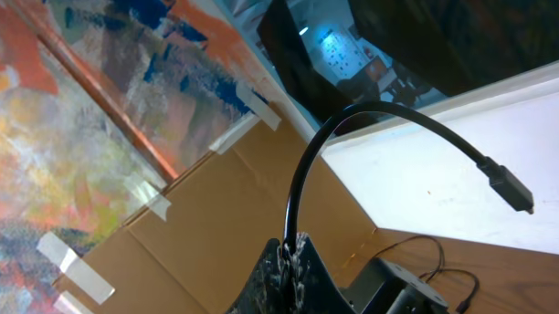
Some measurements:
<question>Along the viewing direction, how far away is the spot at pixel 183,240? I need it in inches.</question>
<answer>about 34.0 inches</answer>
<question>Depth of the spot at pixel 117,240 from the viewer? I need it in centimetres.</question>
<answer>about 80.7 centimetres</answer>
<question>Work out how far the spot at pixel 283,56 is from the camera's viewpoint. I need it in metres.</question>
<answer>about 1.027 metres</answer>
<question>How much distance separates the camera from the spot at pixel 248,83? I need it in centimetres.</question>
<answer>about 100.5 centimetres</answer>
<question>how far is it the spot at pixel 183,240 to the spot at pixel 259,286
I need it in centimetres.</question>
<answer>about 86.9 centimetres</answer>
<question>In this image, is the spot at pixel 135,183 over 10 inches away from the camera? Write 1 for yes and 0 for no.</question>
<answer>1</answer>
